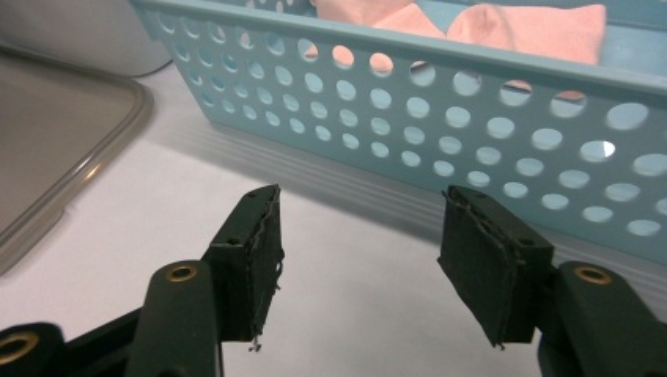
Query: Let me know whether point (373, 165) is farther from the camera than 7.1 centimetres. Answer yes or no.
Result: yes
Query: Tell me which of point (386, 112) and point (208, 266) is more distant from the lens.
Result: point (386, 112)
Query: Find the distance between point (480, 208) and the camera. Give it in centimeters.
Result: 8.2 centimetres
Query: What distance separates point (507, 321) from the camera? Give it in centimeters.
Result: 7.0 centimetres
Query: is point (537, 193) further away than 5 centimetres from cam
Answer yes or no.
Result: yes
Query: Depth of point (450, 294) from the viewer? Give it in centimeters.
Result: 13.9 centimetres
